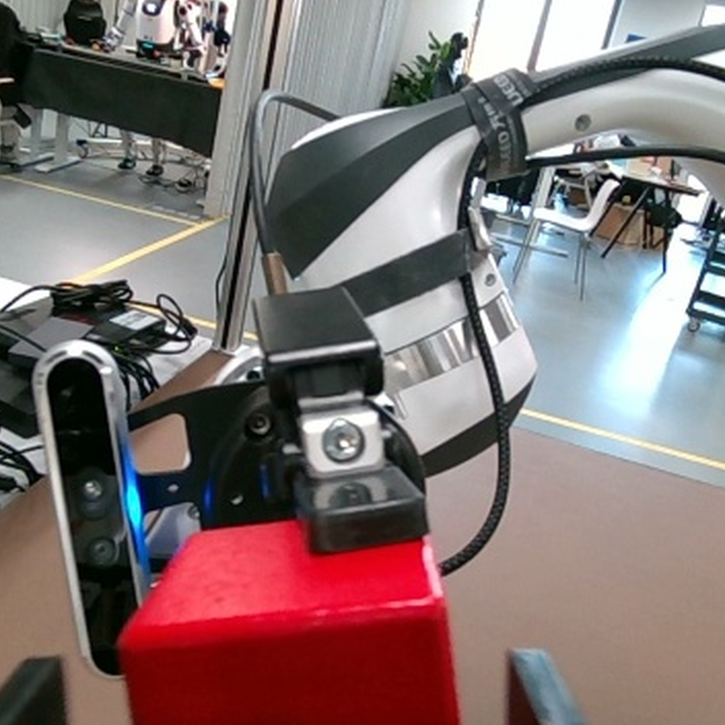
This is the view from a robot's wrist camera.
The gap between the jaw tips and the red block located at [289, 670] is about 2.6 centimetres.
